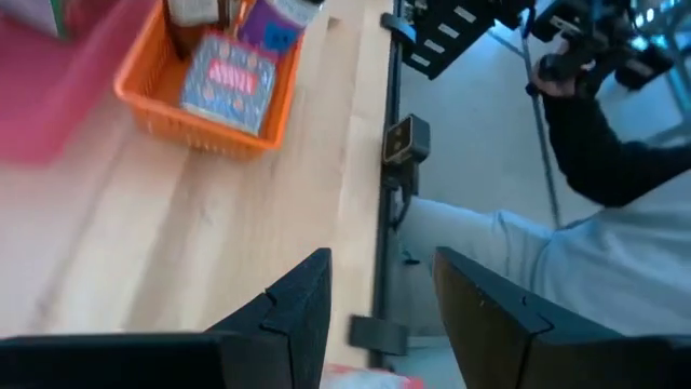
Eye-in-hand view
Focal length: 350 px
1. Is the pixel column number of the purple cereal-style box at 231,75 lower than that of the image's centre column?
yes
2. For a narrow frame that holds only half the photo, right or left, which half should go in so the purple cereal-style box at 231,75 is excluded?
right
